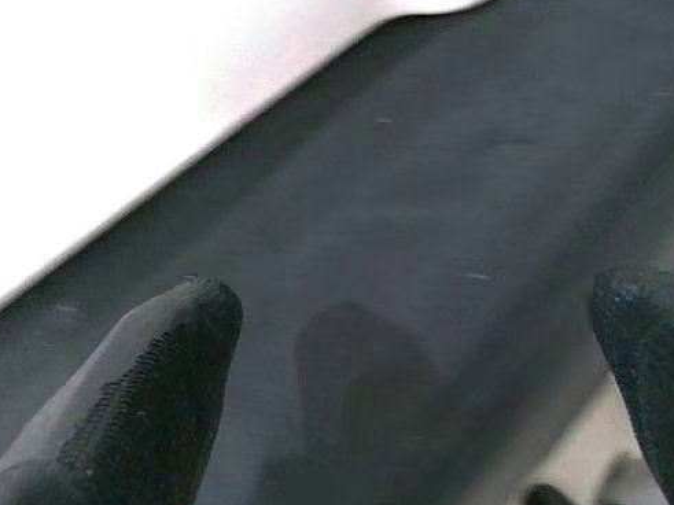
[request] What distance separates the spot at (633, 89) from the spot at (371, 24)? [mm]
[reply] roughly 81 mm
[request] How much distance lies between the spot at (257, 135) and the spot at (489, 386), point to point? [mm]
[reply] roughly 95 mm
[request] Does the camera see the spot at (385, 313) at a greater distance than the spot at (371, 24)? (Y/N)
[reply] N
[request] Give me the depth of the spot at (633, 89). [mm]
[reply] roughly 154 mm
[request] what is distance of the spot at (489, 386) to the camera
[mm]
[reply] roughly 132 mm
[request] From where the camera is, is the spot at (257, 135) the more distant one compared to the spot at (387, 288)? (Y/N)
[reply] Y
[request] How far back from the lens is the spot at (629, 150)? [mm]
[reply] roughly 149 mm
[request] Distance from the spot at (629, 150) to the spot at (385, 313)? [mm]
[reply] roughly 82 mm
